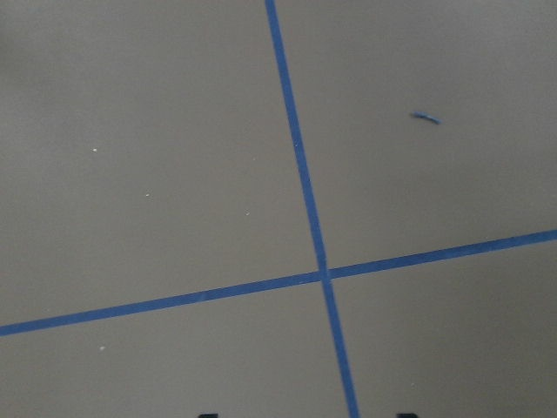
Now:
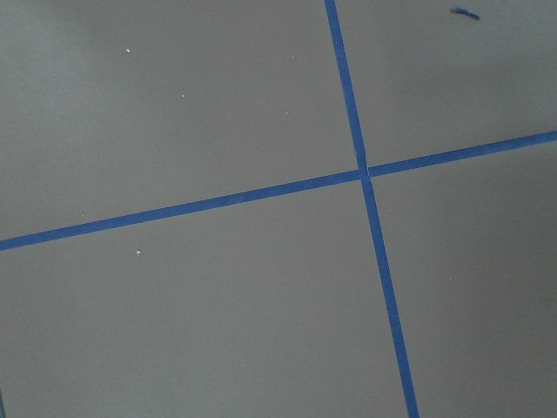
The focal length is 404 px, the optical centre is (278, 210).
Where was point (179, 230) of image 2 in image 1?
[142, 327]
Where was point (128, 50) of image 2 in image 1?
[95, 150]
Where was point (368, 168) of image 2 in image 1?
[328, 270]
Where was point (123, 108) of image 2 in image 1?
[90, 205]
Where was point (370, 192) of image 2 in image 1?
[330, 293]
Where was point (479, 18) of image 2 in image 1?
[438, 123]
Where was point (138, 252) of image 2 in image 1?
[102, 347]
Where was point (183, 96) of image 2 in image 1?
[148, 195]
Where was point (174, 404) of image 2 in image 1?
out of view
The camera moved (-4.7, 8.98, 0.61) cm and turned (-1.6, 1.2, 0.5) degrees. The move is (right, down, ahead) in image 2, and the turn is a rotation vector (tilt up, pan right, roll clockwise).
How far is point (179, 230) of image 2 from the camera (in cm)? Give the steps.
In image 1: (142, 327)
Lens distortion: small
Without the rotation = (142, 327) rotated by (1.6, -1.2, -0.5) degrees = (135, 317)
Shift in y = 317 - 230 = 87 px
Pixels from centre = 317 - 210 = 107 px
Depth = (focal length * move down - pixels from centre * move ahead) / shift = (404 * 8.98 - 107 * 0.61) / 87 = (3627.92 - 65.27) / 87 = 3562.65 / 87 = 41.0 cm
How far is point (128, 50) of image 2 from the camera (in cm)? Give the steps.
In image 1: (95, 150)
Lens distortion: small
Without the rotation = (95, 150) rotated by (1.6, -1.2, -0.5) degrees = (83, 139)
Shift in y = 139 - 50 = 89 px
Pixels from centre = 139 - 210 = -71 px
Depth = (focal length * move down - pixels from centre * move ahead) / shift = (404 * 8.98 - (-71) * 0.61) / 89 = (3627.92 - (-43.31)) / 89 = 3671.23 / 89 = 41.2 cm
